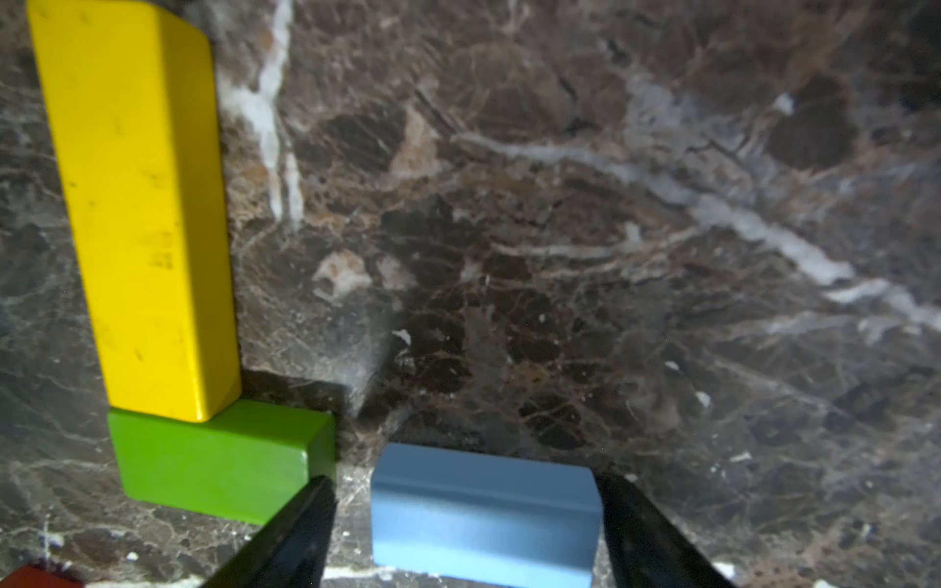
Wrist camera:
The side-to-side move that centers the gripper on the light blue block at (483, 515) is 4 mm to the right.
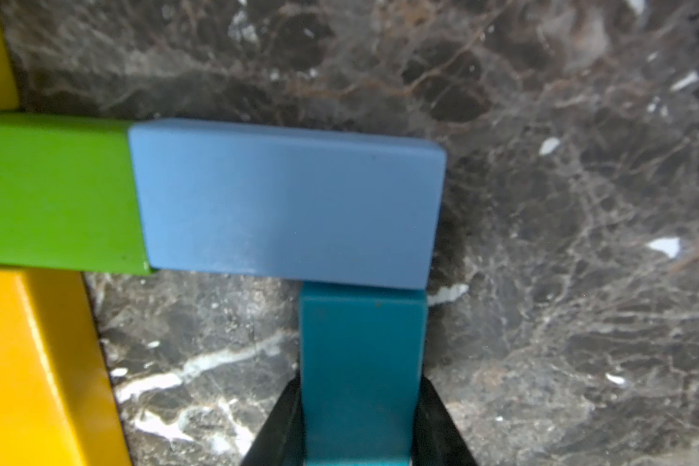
The side-to-side move that centers the gripper on the green block at (20, 194) is 68 mm to the left.
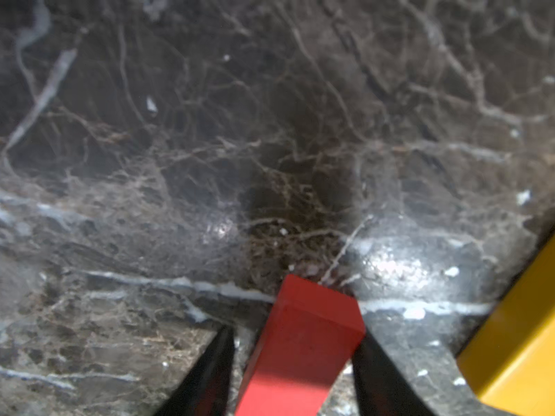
The side-to-side move that centers the gripper on the red block at (300, 345) is 4 mm to the right.
